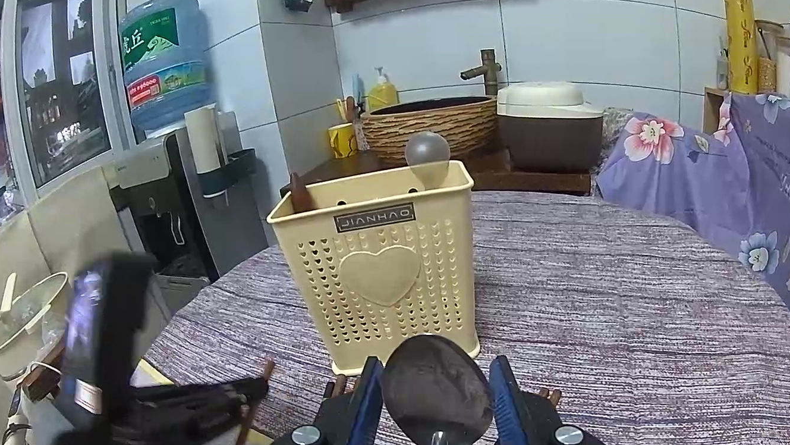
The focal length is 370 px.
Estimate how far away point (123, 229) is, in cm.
82.3
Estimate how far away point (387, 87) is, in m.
1.105
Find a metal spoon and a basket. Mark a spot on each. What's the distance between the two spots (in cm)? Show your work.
Metal spoon: at (437, 395), depth ≈ 10.6 cm
Basket: at (381, 258), depth ≈ 24.9 cm
Offset in the image plane ≈ 6.0 cm
Depth offset = 24.9 - 10.6 = 14.3 cm
Distance = √(offset in the image plane² + depth offset²) = √(6.0² + 14.3²) = 15.5 cm
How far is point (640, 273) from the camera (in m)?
0.377
